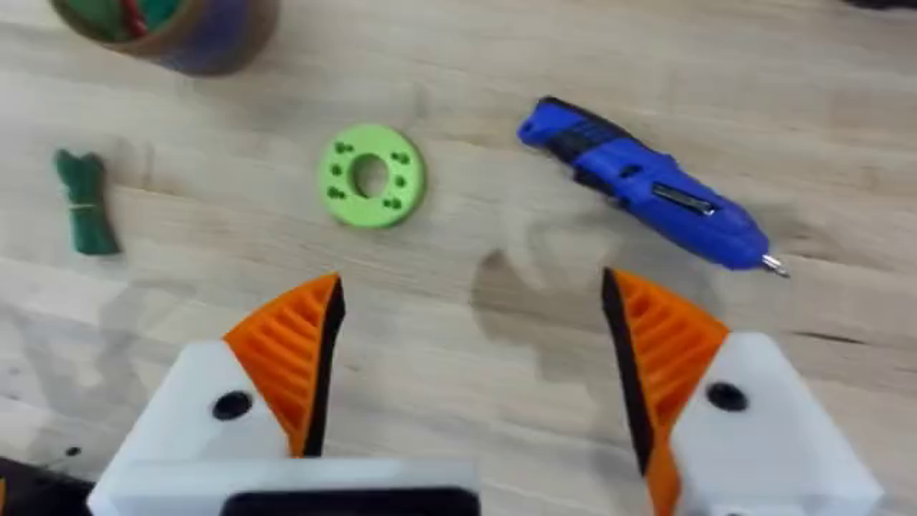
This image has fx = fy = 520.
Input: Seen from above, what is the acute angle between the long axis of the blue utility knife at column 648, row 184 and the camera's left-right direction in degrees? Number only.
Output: 34
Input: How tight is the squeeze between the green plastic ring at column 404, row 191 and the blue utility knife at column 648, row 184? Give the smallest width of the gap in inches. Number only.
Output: 3
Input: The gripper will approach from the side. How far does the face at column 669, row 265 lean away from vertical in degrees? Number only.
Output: 90
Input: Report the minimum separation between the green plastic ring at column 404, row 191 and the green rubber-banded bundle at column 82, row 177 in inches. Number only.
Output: 8
